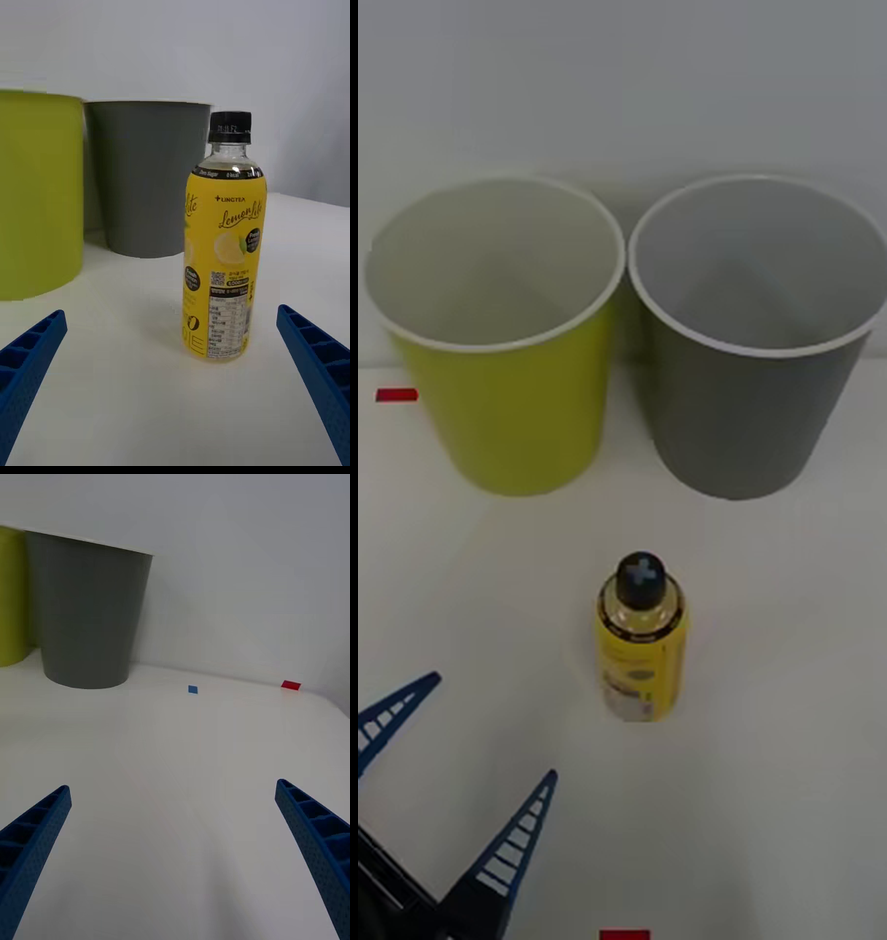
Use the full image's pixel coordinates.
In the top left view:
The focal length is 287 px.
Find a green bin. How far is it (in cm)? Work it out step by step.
Location: (36, 194)
Edges: (41, 93), (41, 294)
Size in pixels = 294 - 93 = 201 px
Real size: about 23.0 cm
Distance from the camera = focal length * real size / size in pixels = 287 * 23.0 / 201 = 32.8 cm
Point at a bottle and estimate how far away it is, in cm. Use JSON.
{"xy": [222, 240], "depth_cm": 21.0}
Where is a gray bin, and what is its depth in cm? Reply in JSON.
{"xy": [146, 178], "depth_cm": 40.9}
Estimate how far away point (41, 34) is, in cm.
42.2
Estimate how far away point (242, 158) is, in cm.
20.9
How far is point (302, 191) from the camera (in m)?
0.96
